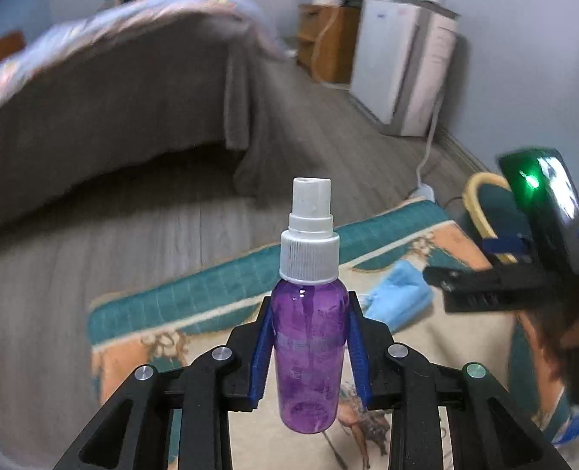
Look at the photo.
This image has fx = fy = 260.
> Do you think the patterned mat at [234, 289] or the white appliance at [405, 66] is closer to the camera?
The patterned mat.
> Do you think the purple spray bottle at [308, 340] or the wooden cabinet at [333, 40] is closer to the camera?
The purple spray bottle.
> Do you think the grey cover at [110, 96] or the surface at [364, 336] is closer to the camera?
The surface at [364, 336].
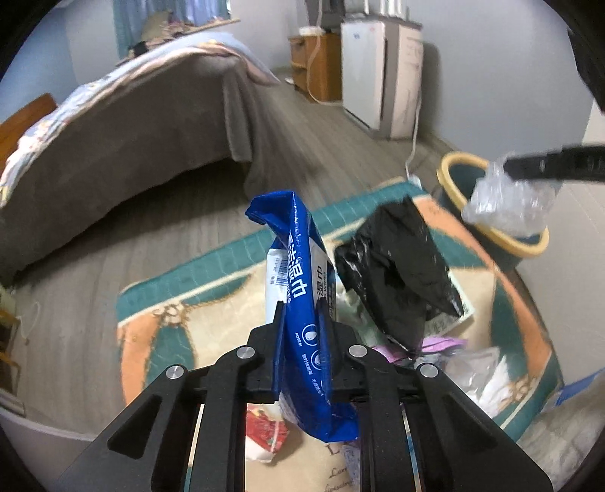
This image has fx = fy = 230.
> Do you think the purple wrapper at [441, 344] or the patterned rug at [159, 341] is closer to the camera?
The purple wrapper.
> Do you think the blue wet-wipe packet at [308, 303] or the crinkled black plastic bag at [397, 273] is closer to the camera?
The blue wet-wipe packet.
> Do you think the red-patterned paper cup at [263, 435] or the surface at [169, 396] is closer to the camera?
The surface at [169, 396].
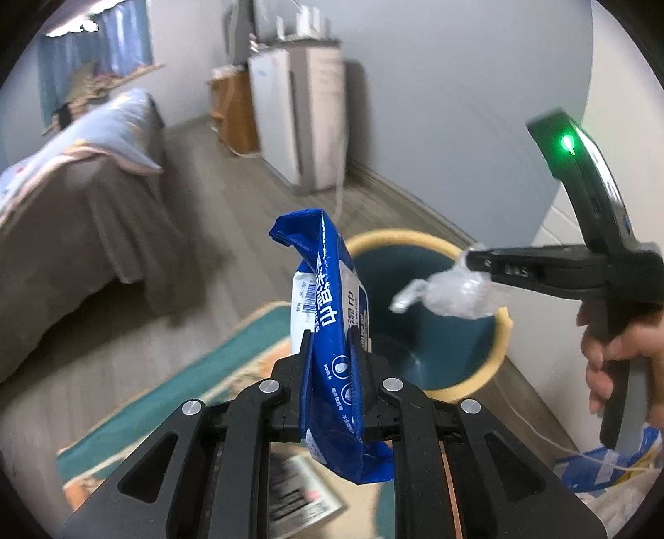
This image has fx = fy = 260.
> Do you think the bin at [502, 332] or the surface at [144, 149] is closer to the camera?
The bin at [502, 332].
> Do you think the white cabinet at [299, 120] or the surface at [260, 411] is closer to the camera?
The surface at [260, 411].
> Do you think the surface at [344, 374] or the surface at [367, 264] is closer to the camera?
The surface at [344, 374].
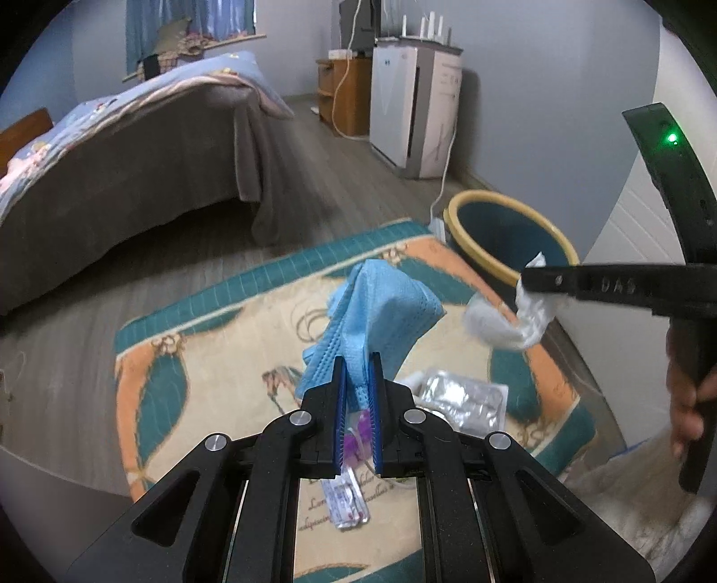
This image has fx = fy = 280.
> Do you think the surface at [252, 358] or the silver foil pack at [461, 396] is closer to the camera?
The silver foil pack at [461, 396].
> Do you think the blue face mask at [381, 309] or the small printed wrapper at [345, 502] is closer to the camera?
The blue face mask.
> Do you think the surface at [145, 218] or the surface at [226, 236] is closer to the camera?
The surface at [145, 218].
